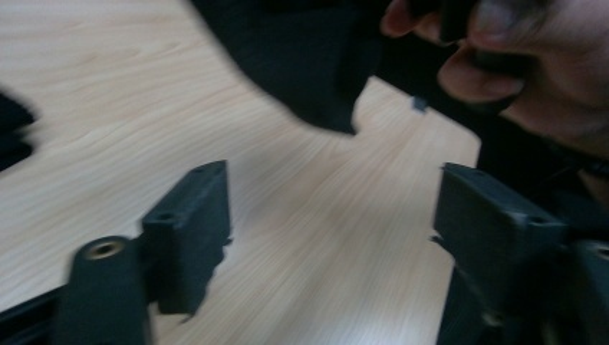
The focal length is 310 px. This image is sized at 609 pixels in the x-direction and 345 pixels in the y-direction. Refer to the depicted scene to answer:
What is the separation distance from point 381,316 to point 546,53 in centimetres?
15.5

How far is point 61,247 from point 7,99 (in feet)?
0.337

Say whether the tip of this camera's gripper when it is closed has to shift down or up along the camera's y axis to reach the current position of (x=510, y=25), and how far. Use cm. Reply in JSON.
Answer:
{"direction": "up", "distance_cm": 6.3}

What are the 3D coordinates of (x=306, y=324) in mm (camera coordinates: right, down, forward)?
(1, 80, 164)

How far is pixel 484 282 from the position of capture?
77 millimetres

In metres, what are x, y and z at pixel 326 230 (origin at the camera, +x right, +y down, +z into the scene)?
(0.015, 0.040, 0.217)

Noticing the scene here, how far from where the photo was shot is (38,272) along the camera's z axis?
5.57 inches

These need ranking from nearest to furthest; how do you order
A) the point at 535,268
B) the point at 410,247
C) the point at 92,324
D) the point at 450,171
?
the point at 92,324
the point at 535,268
the point at 450,171
the point at 410,247

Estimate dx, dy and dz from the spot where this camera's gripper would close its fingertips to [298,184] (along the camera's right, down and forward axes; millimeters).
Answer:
(-15, 2, 129)

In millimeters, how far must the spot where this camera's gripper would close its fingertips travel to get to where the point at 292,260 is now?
91

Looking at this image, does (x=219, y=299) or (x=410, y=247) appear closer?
(x=219, y=299)

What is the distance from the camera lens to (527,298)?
7.0 cm

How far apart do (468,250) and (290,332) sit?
109mm

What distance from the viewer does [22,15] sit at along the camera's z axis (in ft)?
0.961

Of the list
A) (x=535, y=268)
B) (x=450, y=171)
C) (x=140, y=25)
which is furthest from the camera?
(x=140, y=25)

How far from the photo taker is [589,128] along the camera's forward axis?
0.542 ft

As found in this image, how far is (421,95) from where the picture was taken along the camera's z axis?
485 millimetres

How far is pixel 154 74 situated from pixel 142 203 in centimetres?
16.0

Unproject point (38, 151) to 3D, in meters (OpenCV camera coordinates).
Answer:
(-0.162, -0.013, 0.188)

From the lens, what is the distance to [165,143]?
9.04 inches

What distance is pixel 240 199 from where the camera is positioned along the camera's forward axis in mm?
213

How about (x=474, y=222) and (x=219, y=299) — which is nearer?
(x=474, y=222)

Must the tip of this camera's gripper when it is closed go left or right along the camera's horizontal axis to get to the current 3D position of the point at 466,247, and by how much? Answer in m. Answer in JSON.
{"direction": "right", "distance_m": 0.034}

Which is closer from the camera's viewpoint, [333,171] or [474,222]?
[474,222]

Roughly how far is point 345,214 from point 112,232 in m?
0.150

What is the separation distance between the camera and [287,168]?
0.252 meters
